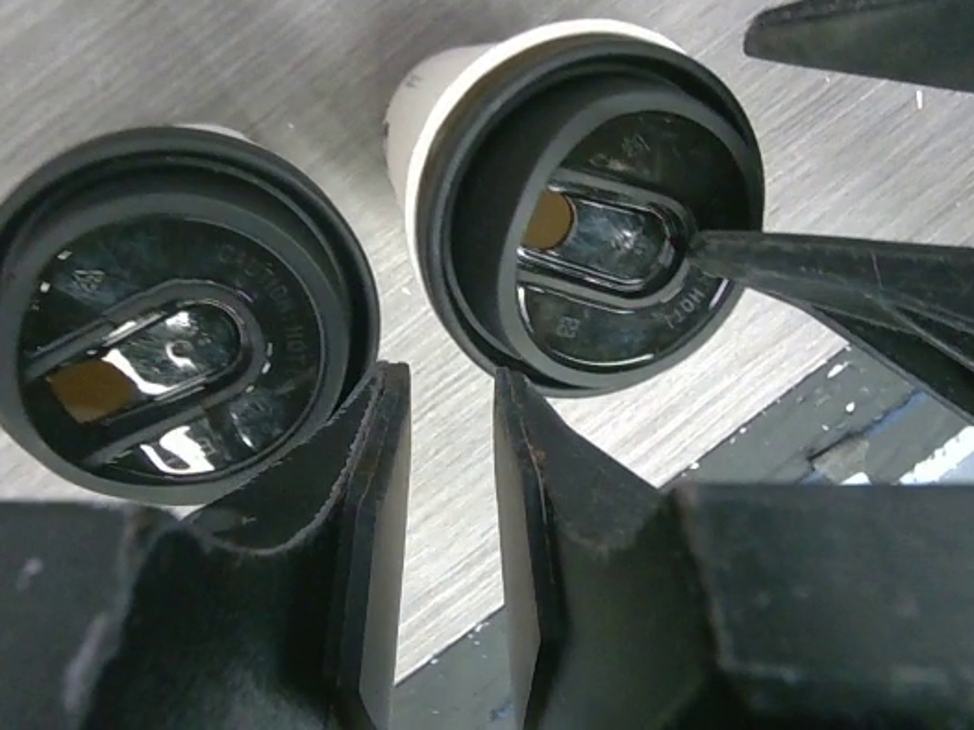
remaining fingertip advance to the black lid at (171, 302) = 12 mm
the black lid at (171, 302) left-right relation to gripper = Left
